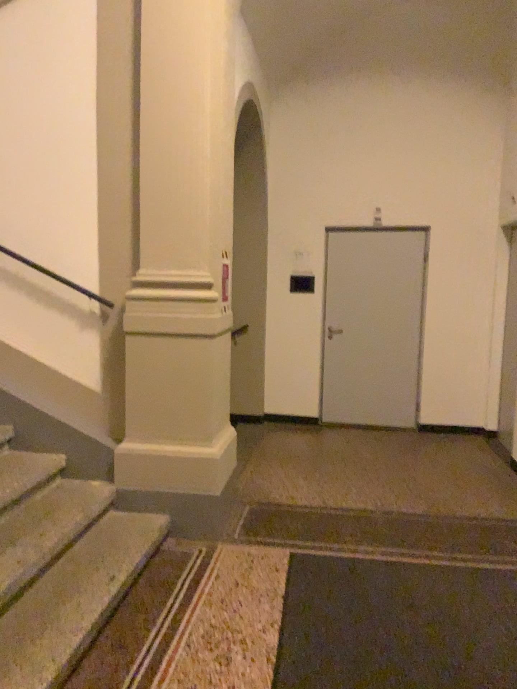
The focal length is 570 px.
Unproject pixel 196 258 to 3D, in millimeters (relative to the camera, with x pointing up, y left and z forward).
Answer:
(438, 339, 3197)

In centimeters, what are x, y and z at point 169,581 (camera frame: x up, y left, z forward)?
(-117, 42, 274)

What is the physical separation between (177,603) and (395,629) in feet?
3.15

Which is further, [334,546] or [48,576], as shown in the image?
[334,546]

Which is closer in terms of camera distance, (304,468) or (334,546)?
(334,546)

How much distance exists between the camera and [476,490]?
4090mm

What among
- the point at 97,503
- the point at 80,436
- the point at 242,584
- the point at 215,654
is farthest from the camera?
the point at 80,436

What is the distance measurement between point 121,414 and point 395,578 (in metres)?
1.78

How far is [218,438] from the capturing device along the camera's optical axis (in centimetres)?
324

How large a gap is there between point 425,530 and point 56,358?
247 cm

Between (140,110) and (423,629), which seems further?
(140,110)

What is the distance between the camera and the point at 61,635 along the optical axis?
2213 millimetres

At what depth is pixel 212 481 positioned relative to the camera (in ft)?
10.7

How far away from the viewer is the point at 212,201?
10.4ft

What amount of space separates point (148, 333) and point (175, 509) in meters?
1.00

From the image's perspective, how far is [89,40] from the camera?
3.27 m

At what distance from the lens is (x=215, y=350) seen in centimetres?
319

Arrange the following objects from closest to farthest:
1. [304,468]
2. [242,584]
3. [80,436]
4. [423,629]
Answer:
[423,629] < [242,584] < [80,436] < [304,468]

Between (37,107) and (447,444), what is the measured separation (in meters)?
4.02

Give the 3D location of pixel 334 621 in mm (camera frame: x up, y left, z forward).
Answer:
(-1233, -331, 2482)

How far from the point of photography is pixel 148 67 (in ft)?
10.4

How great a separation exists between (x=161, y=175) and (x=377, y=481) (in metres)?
2.59

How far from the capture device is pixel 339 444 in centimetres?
492
